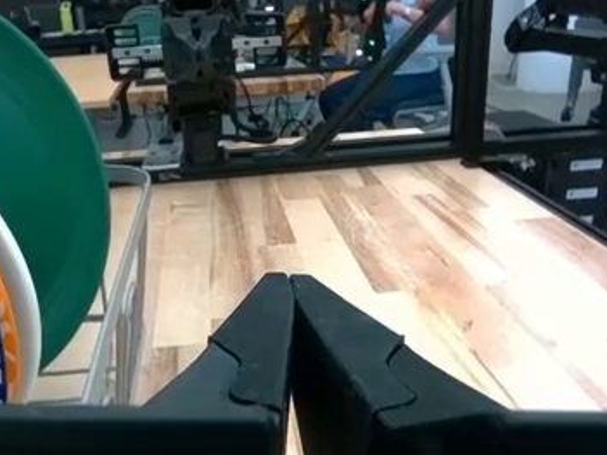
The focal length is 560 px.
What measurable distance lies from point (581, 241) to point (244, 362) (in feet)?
2.18

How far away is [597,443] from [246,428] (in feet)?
0.07

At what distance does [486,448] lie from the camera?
41 millimetres

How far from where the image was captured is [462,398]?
0.210ft

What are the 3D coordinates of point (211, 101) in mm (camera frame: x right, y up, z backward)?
(-124, 169, -736)

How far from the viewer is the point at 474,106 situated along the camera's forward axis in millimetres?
893

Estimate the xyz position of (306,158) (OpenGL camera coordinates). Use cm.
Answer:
(0.3, 11.0, -89.5)

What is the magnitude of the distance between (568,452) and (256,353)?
4.1 cm

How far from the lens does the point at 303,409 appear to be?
0.09 m

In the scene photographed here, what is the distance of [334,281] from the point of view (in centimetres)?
58.2

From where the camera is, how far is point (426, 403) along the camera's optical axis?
62 mm

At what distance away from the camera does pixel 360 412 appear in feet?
0.21

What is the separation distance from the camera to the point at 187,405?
2.29 inches

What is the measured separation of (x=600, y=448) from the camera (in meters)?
0.04

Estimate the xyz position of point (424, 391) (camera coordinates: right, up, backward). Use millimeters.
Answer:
(13, -18, -65)

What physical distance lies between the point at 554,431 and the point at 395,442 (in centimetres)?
2.2
